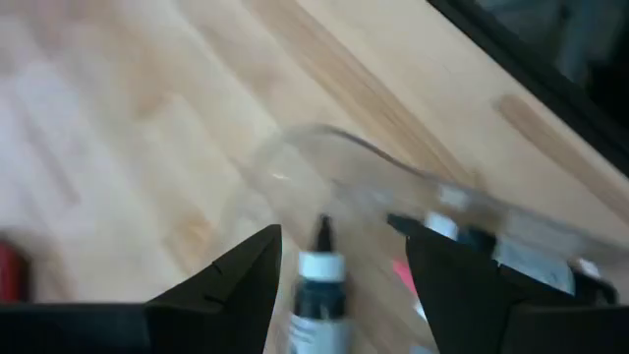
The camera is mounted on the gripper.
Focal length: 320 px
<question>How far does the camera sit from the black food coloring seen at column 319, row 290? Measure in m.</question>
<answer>0.185 m</answer>
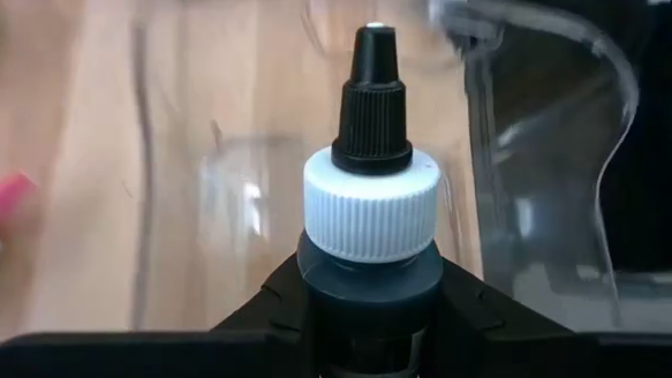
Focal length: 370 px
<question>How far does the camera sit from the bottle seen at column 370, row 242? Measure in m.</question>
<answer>0.070 m</answer>
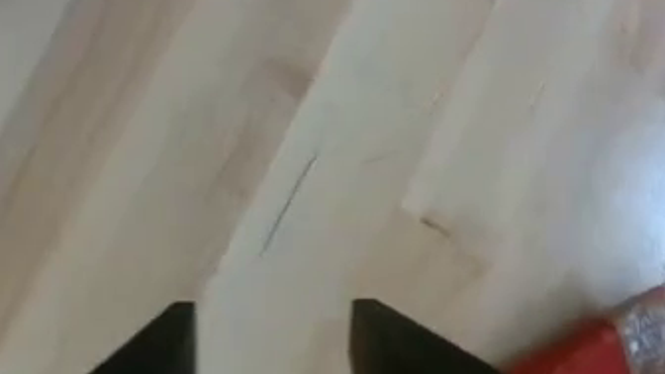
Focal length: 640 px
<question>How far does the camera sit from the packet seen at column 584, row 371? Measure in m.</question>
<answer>0.230 m</answer>
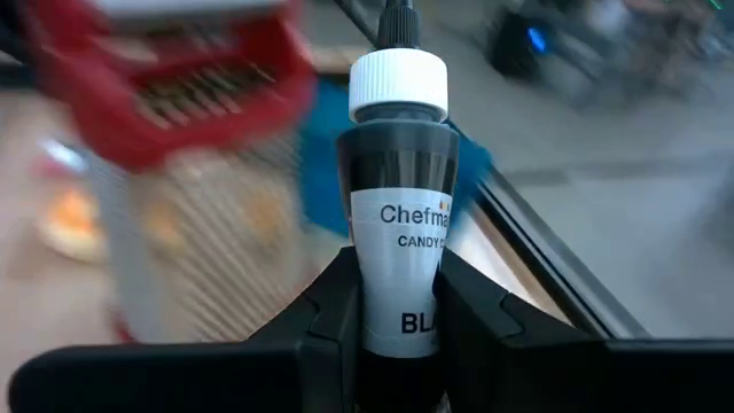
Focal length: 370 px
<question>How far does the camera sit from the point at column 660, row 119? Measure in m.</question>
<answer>3.213 m</answer>
